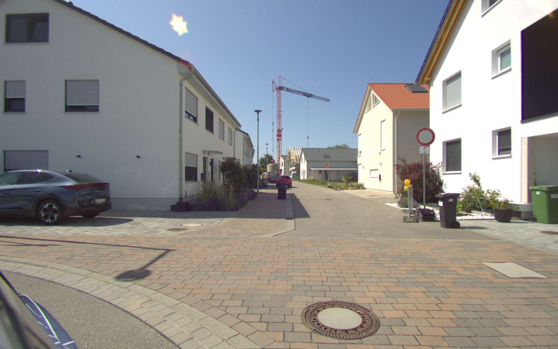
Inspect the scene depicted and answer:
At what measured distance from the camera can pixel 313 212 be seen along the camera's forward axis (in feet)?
39.2

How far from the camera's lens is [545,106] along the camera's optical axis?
9.10 metres

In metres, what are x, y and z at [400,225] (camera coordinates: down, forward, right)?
(1.48, 8.51, 3.70)

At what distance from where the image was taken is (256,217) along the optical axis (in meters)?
10.6

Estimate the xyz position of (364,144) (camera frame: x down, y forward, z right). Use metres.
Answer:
(-2.66, 27.35, 8.49)

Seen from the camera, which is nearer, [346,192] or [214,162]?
[214,162]

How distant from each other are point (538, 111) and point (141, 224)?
1282 cm

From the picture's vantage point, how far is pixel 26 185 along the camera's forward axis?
8452 mm

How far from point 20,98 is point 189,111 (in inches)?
269

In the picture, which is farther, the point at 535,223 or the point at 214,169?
the point at 214,169

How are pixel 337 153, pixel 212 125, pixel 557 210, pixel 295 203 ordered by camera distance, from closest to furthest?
1. pixel 557 210
2. pixel 295 203
3. pixel 212 125
4. pixel 337 153

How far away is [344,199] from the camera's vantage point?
18.3 m

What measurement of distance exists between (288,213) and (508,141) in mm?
8194

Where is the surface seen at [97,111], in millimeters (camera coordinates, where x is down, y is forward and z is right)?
(-2485, 11979, -7312)

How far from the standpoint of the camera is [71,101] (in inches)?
475

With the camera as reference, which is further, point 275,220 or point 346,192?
point 346,192

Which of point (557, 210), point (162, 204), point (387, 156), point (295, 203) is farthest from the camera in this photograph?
point (387, 156)

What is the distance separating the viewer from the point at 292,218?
409 inches

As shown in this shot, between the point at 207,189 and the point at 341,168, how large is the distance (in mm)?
55197

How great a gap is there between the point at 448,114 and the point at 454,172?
2682mm

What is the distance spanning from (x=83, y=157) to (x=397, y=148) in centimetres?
1850

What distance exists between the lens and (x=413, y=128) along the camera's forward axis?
20.3m

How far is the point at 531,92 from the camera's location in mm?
9159
